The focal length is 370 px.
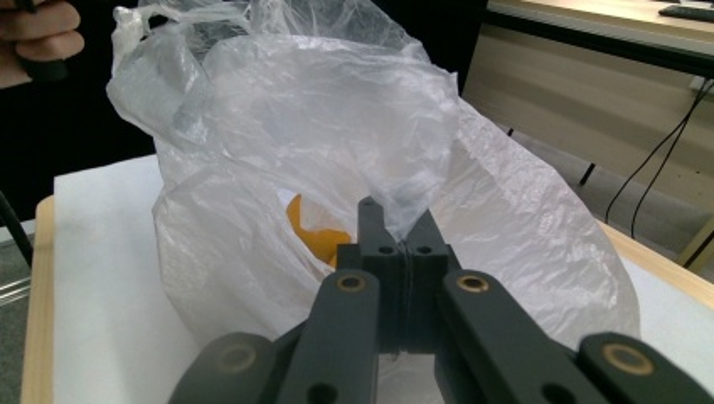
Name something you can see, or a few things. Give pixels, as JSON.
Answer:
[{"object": "bag", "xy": [354, 127]}]

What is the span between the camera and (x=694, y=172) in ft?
3.85

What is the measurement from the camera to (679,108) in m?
1.15

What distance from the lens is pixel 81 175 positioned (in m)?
0.49

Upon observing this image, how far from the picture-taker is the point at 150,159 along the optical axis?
20.79 inches

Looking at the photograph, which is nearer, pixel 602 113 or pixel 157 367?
pixel 157 367

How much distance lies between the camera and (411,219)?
104mm

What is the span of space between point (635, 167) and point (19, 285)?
2226 mm

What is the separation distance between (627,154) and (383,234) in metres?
1.57

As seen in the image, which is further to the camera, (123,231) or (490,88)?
(490,88)

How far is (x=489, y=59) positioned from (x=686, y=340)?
1562 millimetres

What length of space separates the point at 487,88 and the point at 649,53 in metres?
0.84

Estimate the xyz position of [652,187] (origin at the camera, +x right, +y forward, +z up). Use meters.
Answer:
(1.053, 1.284, 0.054)

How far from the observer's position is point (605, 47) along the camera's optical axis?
3.137ft

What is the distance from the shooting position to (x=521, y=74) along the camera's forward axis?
1.54m

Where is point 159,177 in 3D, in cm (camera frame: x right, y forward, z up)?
(-26.4, 48.9, 3.4)

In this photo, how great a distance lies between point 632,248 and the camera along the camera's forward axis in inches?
16.20

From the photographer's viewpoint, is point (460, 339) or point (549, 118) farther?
point (549, 118)
